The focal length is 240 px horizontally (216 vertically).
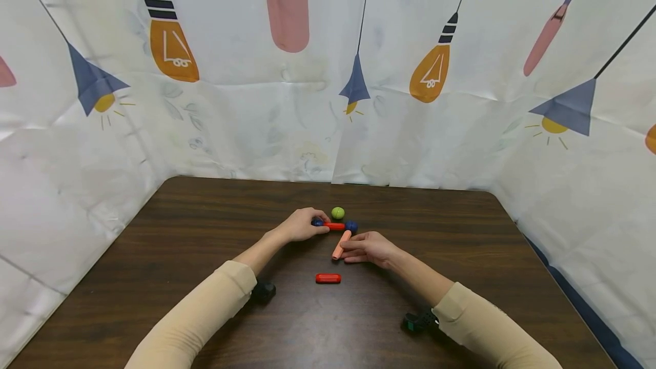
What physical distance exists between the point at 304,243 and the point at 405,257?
24.4 cm

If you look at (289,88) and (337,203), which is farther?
(337,203)

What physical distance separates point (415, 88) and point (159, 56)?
0.527m

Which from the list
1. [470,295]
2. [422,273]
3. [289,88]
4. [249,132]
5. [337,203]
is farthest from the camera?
[337,203]

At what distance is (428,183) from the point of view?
2.455 ft

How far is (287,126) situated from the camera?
60.6 centimetres

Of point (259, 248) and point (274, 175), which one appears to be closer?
point (259, 248)

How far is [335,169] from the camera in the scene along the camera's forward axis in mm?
688

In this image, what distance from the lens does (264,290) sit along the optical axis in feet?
1.455

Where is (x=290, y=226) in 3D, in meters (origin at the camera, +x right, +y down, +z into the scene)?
(-0.096, 0.094, 0.486)

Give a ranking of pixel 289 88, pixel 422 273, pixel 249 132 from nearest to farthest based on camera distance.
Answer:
pixel 422 273 < pixel 289 88 < pixel 249 132

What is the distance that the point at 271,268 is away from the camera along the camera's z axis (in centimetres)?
51.8

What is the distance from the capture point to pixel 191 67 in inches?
19.33

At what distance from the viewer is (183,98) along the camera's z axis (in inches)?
21.46

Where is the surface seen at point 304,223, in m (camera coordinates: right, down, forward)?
(-0.071, 0.092, 0.508)

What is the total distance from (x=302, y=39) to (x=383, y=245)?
1.572ft

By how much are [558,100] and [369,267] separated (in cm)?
61.8

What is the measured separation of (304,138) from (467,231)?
1.668 ft

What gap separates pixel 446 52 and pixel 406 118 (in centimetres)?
17.2

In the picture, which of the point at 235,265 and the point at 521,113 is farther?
the point at 521,113

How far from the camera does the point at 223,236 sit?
564mm

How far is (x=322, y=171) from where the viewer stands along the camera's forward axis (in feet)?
2.365

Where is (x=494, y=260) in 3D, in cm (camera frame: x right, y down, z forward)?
(37.7, 20.2, 57.0)
